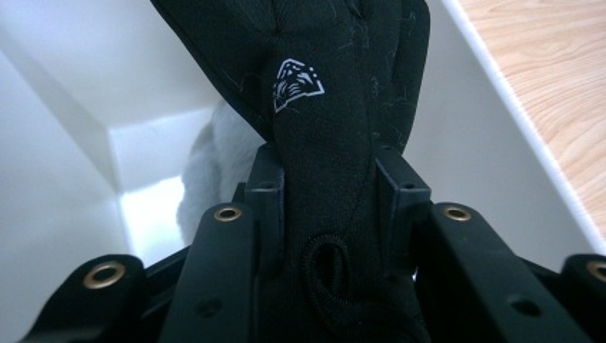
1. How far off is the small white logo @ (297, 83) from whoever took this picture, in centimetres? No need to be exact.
10 cm.
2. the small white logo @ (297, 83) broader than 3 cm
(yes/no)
No.
